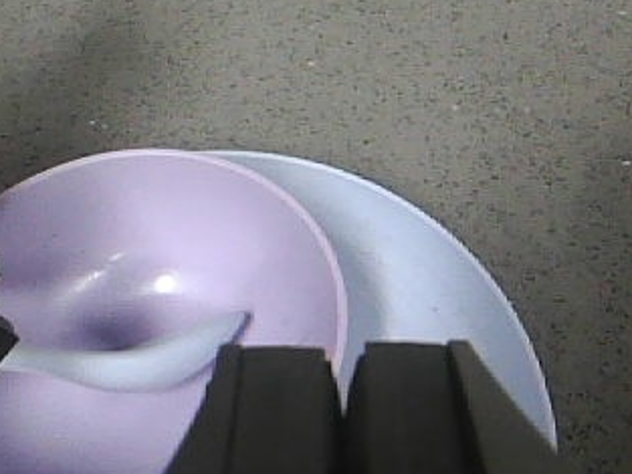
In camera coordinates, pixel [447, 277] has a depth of 358mm.
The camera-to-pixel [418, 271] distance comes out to 361mm.
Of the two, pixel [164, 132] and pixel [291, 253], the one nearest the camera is pixel [291, 253].
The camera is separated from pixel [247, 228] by 345mm.
